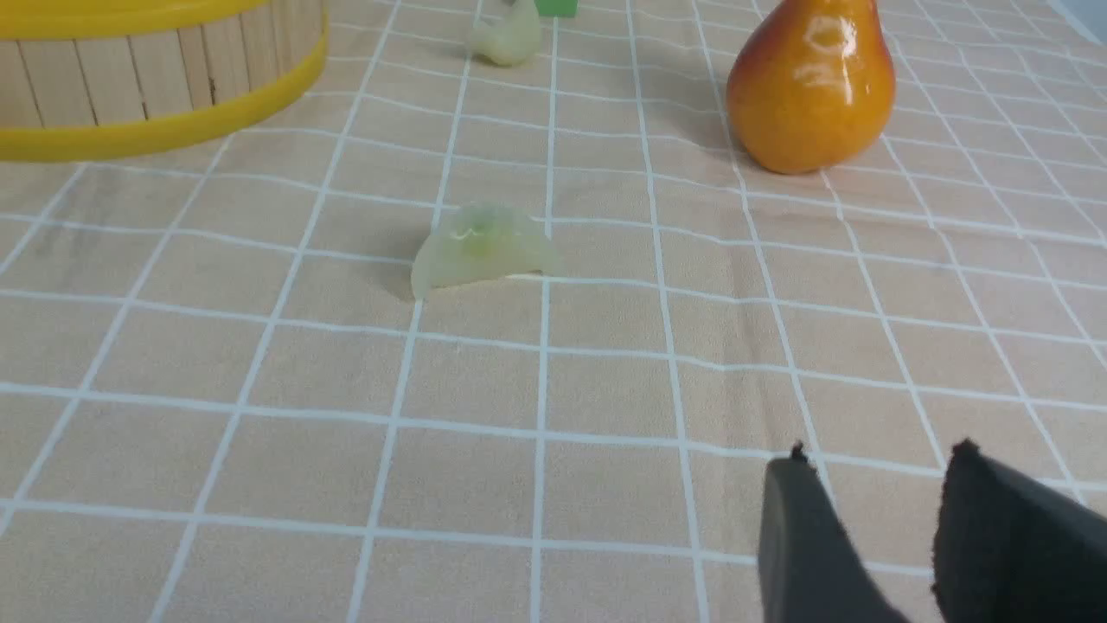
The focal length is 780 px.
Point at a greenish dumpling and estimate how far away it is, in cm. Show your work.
Pixel: (482, 247)
Opposite edges: (415, 259), (542, 231)
Apparent span = √((542 − 415)² + (259 − 231)²) = 130 px
Physical span ≈ 5.4 cm
Depth = focal length × physical span / apparent span = 780 × 5.4 / 130 = 32.4 cm
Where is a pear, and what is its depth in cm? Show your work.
Pixel: (809, 82)
Opposite edges: (726, 87), (895, 87)
Apparent span = 895 − 726 = 169 px
Physical span ≈ 8.2 cm
Depth = focal length × physical span / apparent span = 780 × 8.2 / 169 = 37.8 cm
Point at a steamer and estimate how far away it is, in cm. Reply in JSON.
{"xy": [131, 79], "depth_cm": 32.0}
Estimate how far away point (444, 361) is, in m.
0.282
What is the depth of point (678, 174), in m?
0.396
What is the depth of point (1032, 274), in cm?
38.1
